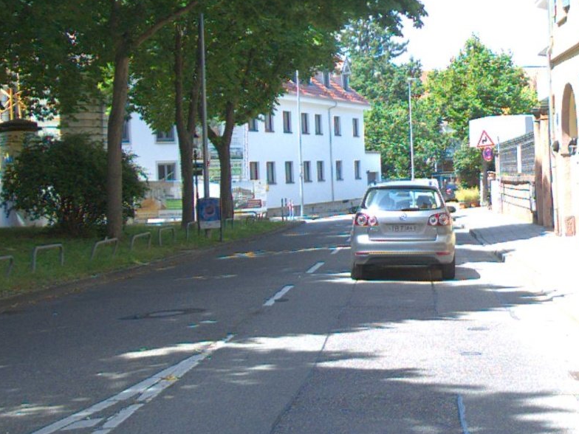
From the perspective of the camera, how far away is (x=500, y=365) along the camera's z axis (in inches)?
415

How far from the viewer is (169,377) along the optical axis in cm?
1011

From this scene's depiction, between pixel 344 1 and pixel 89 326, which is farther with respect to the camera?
pixel 344 1

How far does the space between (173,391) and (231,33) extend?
33.5 m

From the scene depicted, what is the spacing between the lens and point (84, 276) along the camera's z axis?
2366 centimetres

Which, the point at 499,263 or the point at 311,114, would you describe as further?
the point at 311,114

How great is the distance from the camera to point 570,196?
98.0 feet

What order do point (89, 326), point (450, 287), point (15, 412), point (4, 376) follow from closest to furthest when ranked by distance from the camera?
point (15, 412) → point (4, 376) → point (89, 326) → point (450, 287)

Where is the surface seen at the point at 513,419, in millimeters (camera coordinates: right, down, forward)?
(1507, 1306, 7970)

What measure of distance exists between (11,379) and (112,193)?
21832 mm

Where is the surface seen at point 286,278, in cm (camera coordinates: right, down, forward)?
(-4, 103, 2129)

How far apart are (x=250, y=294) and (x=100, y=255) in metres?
11.2

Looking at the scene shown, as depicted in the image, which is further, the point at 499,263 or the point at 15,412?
the point at 499,263

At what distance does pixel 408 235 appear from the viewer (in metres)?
18.7

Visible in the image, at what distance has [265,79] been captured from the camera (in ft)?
170

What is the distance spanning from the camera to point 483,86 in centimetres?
7040

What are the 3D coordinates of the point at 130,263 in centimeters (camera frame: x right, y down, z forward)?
(-345, 95, 2701)

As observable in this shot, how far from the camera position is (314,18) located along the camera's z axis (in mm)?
33564

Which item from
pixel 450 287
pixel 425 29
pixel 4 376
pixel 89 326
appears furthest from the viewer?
pixel 425 29

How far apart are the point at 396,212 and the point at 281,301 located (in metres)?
3.02

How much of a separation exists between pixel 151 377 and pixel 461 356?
9.57 ft

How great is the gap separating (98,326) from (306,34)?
26640 mm

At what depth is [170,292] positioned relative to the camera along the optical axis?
20.3 meters
